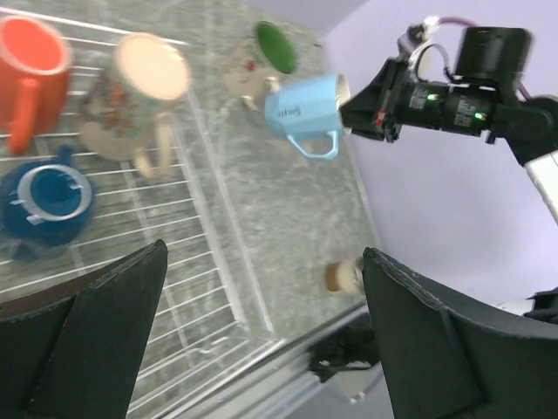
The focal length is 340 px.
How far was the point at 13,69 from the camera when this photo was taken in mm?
287

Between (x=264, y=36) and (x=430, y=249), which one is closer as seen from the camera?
(x=264, y=36)

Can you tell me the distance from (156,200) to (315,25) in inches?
27.09

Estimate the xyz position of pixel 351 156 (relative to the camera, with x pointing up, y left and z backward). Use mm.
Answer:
(142, -191, -881)

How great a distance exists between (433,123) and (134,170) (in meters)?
0.41

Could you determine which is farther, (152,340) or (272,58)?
(272,58)

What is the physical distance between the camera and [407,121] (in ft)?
1.47

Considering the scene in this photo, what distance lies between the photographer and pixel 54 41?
0.31 m

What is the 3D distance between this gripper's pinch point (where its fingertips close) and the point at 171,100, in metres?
0.25

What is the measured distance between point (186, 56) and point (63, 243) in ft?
1.41

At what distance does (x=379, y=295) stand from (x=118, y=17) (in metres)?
0.60

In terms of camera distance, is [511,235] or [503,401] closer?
[503,401]

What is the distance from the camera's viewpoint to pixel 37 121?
346 mm

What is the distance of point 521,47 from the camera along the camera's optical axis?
360 mm

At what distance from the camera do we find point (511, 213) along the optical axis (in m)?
0.70

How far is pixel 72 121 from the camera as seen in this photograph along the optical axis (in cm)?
44.6

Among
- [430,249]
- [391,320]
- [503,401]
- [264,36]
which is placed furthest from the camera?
[430,249]

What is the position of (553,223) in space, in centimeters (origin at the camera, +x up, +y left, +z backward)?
(-2.2, -53.4, -65.4)

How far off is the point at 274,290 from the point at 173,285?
18.6 centimetres

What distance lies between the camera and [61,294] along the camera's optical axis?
8.8 centimetres

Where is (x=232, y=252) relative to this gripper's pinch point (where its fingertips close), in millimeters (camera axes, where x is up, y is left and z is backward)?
(-50, 69, -412)

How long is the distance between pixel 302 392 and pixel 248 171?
0.40 meters

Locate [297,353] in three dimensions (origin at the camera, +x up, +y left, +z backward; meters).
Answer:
(-0.249, -0.035, -0.596)

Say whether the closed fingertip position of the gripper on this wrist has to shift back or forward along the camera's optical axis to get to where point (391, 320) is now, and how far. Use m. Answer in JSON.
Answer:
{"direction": "back", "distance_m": 0.038}

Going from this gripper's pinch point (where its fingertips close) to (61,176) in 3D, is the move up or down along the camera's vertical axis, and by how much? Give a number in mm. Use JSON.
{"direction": "up", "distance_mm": 46}

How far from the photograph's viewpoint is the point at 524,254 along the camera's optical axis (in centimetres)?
69.5

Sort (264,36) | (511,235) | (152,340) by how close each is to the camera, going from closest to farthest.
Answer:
(152,340) < (264,36) < (511,235)
